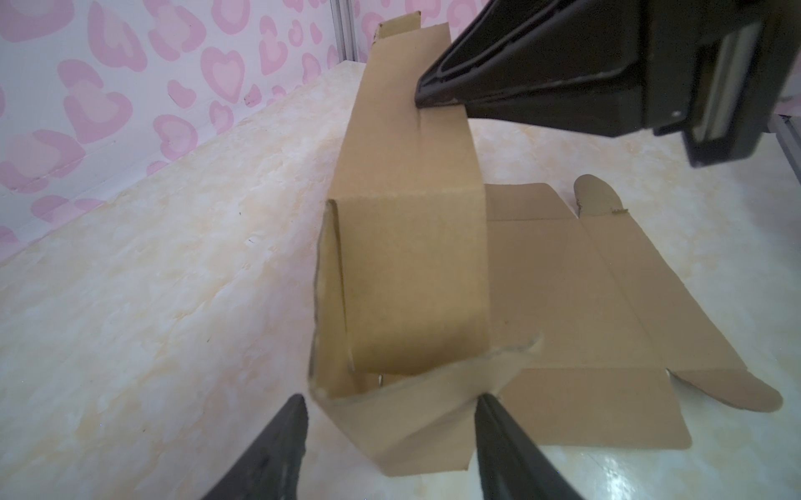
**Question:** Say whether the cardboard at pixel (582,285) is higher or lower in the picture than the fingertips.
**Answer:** In the picture, the cardboard at pixel (582,285) appears higher than the fingertips.

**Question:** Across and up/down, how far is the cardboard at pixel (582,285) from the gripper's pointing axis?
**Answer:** Shift 0.159 m right and 0.043 m down.

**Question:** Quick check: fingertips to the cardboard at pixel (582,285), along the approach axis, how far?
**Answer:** 0.133 m or so.

